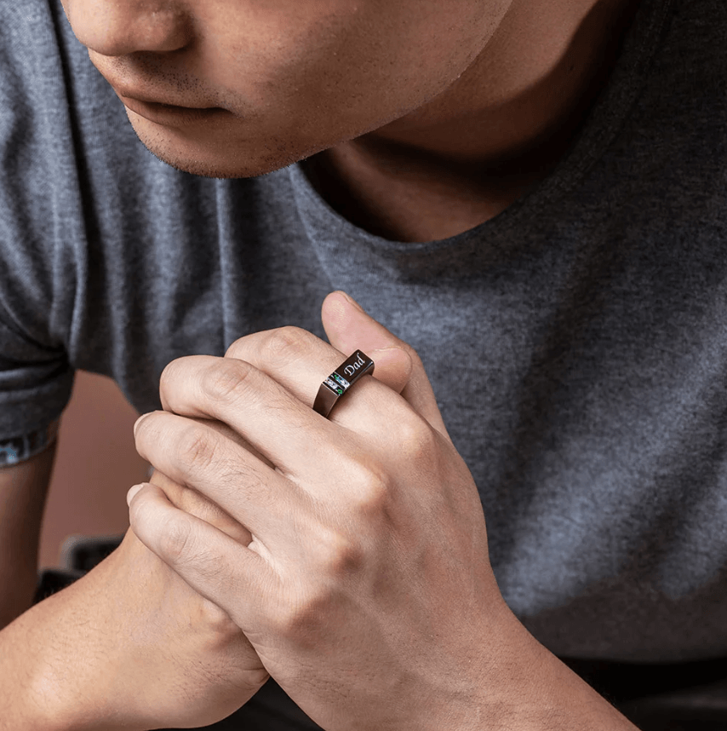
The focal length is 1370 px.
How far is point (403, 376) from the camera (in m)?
0.372
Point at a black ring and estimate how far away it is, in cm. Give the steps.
Pixel: (341, 382)
Edge pixels: (314, 411), (367, 355)
Span in pixels = √((367 - 314)² + (411 - 355)²) = 77 px
Actual span ≈ 2.0 cm
Distance = focal length · actual span / span in pixels = 1370 · 2.0 / 77 = 35.6 cm
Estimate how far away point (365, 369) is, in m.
0.359
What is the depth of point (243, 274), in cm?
44.8
